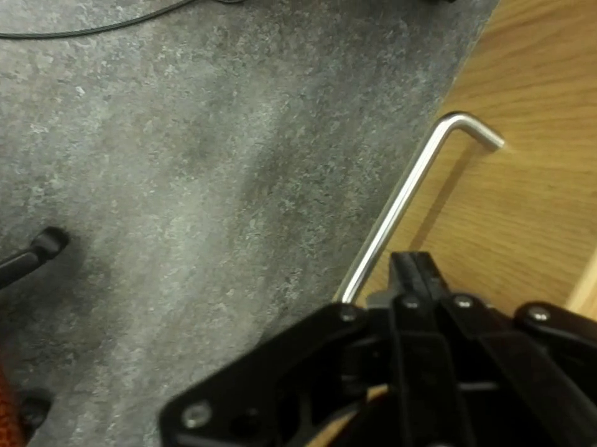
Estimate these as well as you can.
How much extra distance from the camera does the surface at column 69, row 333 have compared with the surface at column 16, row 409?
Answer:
About 40.4 cm.
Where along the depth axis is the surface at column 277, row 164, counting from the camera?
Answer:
About 95.1 cm.
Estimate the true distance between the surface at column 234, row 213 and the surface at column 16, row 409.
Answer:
About 51.8 cm.
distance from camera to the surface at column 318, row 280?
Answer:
About 103.1 cm.
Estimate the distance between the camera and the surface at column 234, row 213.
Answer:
About 95.2 cm.
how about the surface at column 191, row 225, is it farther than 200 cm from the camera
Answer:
No.
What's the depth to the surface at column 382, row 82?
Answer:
About 96.0 cm.
